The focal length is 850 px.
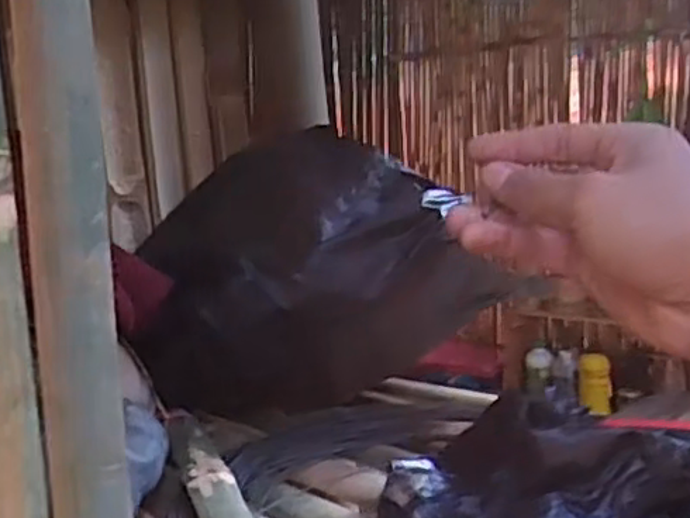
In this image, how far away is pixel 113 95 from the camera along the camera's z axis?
824 mm

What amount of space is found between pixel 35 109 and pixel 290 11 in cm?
66.2

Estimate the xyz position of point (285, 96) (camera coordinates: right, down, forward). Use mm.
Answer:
(-66, -179, 935)

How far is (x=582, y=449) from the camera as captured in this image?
42.8cm

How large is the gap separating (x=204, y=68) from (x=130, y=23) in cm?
10.5

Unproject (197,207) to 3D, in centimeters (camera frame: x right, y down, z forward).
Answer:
(-12.6, -4.4, 72.8)

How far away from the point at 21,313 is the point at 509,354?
241.7cm

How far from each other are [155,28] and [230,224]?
0.930ft

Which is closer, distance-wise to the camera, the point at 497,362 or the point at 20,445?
the point at 20,445

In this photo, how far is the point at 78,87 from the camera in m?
0.28

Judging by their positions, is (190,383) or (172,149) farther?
(172,149)

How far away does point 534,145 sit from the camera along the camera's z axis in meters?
0.40

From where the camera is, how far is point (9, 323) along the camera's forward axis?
0.890ft

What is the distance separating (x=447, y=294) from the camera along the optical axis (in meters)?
0.69

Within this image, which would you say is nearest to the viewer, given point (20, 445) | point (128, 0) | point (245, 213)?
point (20, 445)

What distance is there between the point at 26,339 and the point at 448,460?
1.126 ft

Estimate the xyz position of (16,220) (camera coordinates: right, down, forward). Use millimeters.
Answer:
(-105, -12, 272)

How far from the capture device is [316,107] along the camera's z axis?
0.94 metres

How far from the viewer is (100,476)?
0.924 feet

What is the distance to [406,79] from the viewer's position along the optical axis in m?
2.84

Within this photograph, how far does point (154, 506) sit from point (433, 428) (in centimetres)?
20.7

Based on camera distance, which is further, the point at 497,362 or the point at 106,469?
the point at 497,362

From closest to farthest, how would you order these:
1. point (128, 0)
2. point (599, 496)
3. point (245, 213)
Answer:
point (599, 496), point (245, 213), point (128, 0)
